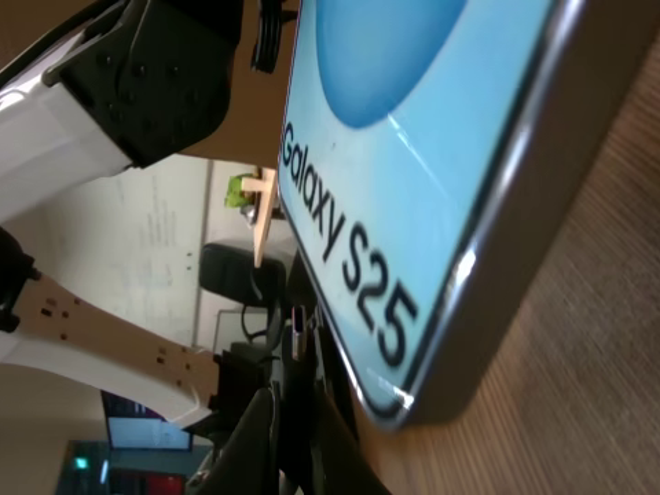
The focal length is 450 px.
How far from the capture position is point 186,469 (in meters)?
1.76

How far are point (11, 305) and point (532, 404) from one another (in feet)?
1.17

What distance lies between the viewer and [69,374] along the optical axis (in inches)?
13.99

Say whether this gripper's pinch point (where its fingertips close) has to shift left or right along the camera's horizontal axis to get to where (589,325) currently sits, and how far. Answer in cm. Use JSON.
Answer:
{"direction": "right", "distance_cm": 11.8}

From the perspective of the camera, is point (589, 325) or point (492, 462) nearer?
point (589, 325)

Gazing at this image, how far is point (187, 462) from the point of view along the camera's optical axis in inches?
68.45

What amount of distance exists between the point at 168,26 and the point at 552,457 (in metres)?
0.28

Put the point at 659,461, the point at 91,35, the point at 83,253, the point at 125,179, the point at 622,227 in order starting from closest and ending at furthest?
the point at 659,461
the point at 622,227
the point at 91,35
the point at 125,179
the point at 83,253

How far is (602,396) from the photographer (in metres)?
0.19

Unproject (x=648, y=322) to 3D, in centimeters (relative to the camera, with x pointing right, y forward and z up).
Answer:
(11.7, 17.4, -2.8)

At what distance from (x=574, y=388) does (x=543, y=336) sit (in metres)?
0.03

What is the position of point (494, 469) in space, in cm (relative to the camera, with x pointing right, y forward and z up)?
(8.8, 24.7, -12.0)

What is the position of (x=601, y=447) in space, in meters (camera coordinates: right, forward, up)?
(0.109, 0.187, -0.081)

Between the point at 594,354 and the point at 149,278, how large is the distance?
2.79 metres

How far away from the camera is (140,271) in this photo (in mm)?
2656

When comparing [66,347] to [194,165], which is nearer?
[66,347]

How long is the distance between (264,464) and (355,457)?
13mm

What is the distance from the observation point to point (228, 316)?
2.94 meters

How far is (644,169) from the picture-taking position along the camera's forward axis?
0.18 m

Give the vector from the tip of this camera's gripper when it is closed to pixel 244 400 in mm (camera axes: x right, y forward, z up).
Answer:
(-78, 339, -116)

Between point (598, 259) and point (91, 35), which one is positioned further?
point (91, 35)

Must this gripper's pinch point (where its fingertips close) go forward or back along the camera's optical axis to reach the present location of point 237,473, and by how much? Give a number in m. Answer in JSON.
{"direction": "back", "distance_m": 0.035}

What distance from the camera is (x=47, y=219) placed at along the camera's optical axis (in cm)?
235.9

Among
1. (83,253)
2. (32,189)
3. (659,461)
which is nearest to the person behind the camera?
(659,461)

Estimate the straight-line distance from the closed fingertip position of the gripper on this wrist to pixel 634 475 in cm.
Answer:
15.2

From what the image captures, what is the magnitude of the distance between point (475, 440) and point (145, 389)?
274 millimetres

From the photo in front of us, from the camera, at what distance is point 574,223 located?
21.2 centimetres
